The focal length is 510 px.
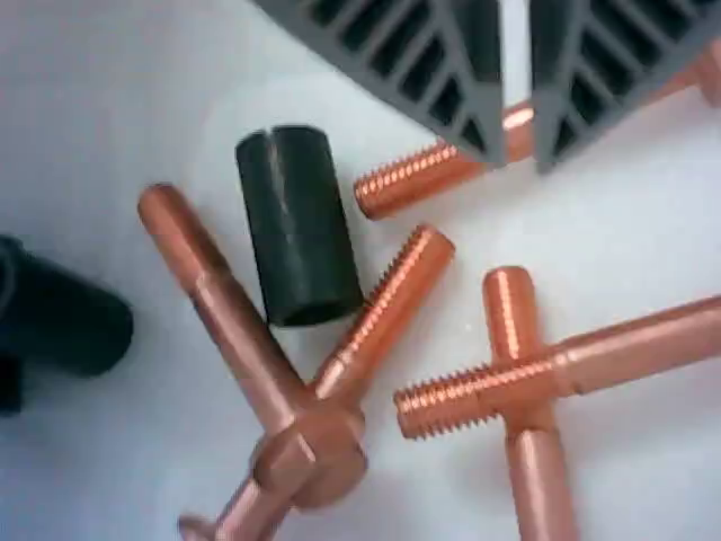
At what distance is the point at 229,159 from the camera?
0.661 feet

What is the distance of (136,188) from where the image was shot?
0.659 feet

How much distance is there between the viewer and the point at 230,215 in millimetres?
201

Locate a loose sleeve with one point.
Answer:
(294, 224)
